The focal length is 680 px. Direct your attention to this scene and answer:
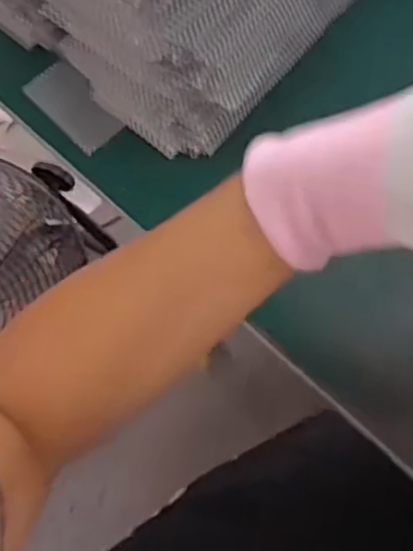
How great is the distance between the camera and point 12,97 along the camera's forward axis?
53.1 cm

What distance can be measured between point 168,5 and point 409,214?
0.657 ft

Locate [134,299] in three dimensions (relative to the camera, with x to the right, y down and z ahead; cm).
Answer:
(-3.0, 0.8, 30.2)

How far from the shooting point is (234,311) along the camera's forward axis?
306 mm

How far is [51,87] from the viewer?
20.90 inches

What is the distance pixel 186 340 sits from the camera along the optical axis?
12.22 inches

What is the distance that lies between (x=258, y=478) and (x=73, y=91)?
350 millimetres

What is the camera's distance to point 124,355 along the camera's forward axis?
12.04 inches

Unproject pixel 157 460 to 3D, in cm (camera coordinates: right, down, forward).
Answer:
(-6.5, 25.1, 103.1)

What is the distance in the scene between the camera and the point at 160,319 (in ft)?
0.982

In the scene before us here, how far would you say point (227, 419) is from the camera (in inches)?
41.63

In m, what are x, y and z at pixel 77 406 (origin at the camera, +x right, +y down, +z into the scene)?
(-0.055, 0.054, 0.318)

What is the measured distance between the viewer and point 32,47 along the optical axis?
53.9cm

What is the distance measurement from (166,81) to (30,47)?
7.74 inches

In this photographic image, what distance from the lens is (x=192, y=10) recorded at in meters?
0.358
